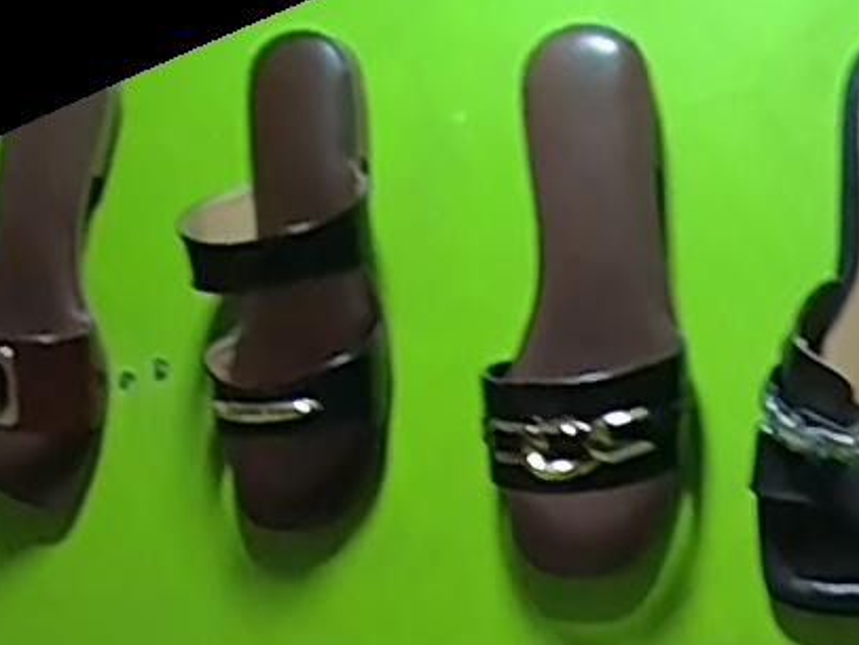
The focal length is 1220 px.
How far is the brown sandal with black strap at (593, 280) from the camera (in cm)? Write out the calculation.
Endpoints: (583, 24), (583, 578)
Physical size: about 24.5 cm
Size in pixels = 578 - 24 = 554 px
Distance = focal length * physical size / size in pixels = 1220 * 24.5 / 554 = 54.0 cm
